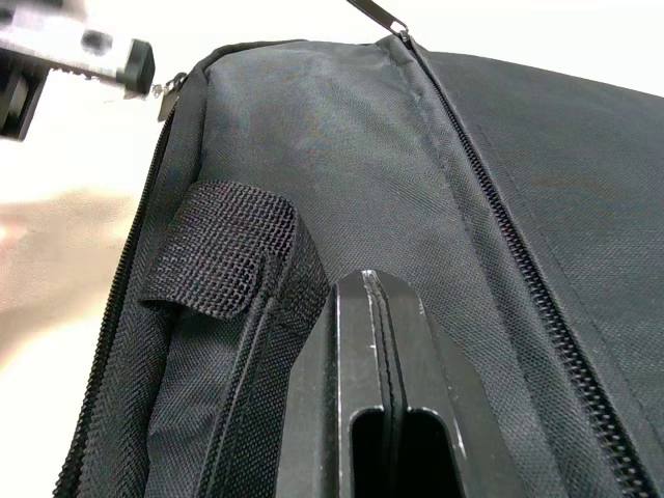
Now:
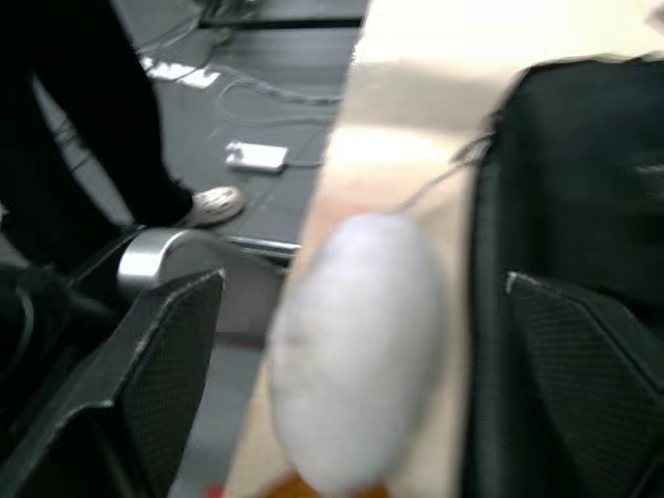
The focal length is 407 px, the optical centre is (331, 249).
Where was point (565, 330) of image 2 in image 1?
on the gripper
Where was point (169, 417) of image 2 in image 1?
on the gripper
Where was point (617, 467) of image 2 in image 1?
on the gripper
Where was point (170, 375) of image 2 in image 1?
on the gripper
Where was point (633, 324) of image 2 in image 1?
on the gripper
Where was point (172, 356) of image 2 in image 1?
on the gripper
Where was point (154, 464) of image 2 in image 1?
on the gripper
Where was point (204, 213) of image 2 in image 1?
out of view
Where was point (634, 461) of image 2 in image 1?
on the gripper
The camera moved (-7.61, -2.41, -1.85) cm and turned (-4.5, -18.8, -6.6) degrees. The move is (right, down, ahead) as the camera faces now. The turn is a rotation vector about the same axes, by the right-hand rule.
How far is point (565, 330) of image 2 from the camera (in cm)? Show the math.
Match in image 1: it moves with the camera, so can't triangulate
Depth by eye: about 7.8 cm
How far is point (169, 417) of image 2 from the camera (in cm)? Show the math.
Match in image 1: it moves with the camera, so can't triangulate
Depth by eye: about 6.9 cm
